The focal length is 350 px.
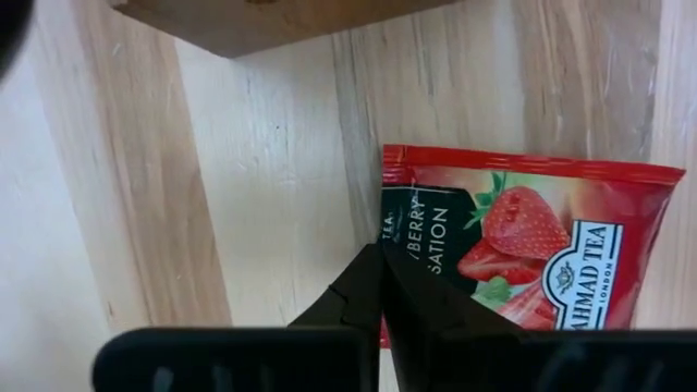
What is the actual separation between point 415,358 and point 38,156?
0.407 feet

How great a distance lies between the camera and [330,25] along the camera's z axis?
0.290 feet

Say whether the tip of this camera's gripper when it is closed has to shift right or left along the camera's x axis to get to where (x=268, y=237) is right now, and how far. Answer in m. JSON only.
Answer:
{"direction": "left", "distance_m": 0.036}

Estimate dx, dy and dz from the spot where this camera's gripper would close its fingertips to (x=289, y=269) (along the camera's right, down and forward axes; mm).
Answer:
(-30, 3, 3)

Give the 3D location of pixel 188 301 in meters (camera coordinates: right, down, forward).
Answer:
(-0.054, 0.034, 0.117)

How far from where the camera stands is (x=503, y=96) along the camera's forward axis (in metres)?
0.098

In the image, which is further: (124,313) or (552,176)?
(124,313)

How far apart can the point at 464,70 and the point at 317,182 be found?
0.171 ft

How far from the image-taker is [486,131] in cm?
10.0

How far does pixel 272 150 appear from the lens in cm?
10.4

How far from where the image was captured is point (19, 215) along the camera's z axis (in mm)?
113

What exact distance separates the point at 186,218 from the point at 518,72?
4.20 inches

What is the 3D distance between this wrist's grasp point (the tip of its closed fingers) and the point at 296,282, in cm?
2.9

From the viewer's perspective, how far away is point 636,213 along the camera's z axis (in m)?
0.095

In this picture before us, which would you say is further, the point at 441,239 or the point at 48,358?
the point at 48,358

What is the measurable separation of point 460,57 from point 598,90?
0.039m

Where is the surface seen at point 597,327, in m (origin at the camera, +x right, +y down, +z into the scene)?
(0.073, 0.038, 0.103)

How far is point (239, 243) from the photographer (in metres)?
0.111

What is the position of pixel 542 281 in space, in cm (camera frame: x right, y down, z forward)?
(5.4, 2.3, 9.9)

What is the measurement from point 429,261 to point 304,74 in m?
0.064

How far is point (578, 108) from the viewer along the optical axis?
9.7cm

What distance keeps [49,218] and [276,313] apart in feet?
0.259

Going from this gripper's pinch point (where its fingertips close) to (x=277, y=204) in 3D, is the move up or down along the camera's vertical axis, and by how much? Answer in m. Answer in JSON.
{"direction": "up", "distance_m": 0.018}

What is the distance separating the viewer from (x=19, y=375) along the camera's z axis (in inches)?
4.98
